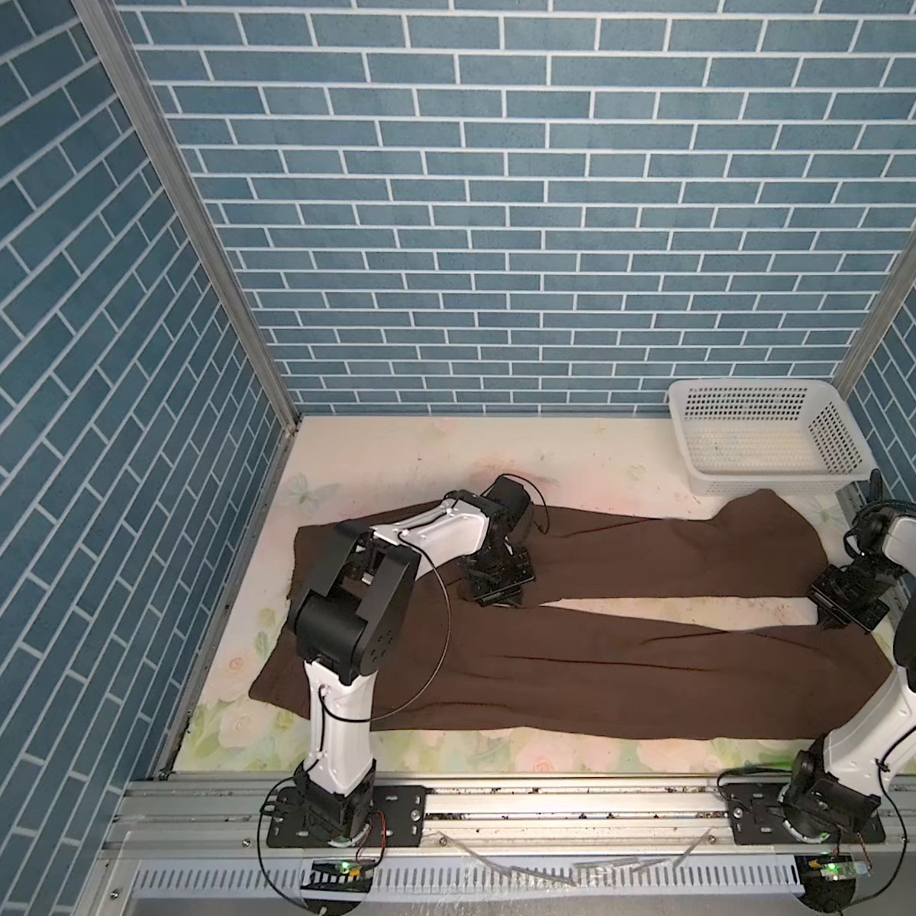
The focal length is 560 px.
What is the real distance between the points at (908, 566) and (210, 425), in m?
1.065
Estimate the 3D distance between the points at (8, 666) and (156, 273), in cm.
56.1
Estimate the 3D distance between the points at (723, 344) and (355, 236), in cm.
71.8
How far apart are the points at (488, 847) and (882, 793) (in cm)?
48.3
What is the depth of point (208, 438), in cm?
97.1
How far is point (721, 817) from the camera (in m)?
0.763
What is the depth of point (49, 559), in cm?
64.9
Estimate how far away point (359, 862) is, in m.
0.725
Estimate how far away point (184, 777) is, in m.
0.801
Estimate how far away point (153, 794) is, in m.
0.779
